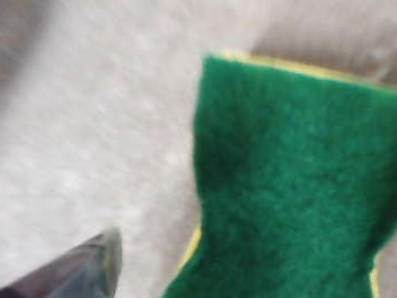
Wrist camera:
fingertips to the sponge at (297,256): 1.0 cm
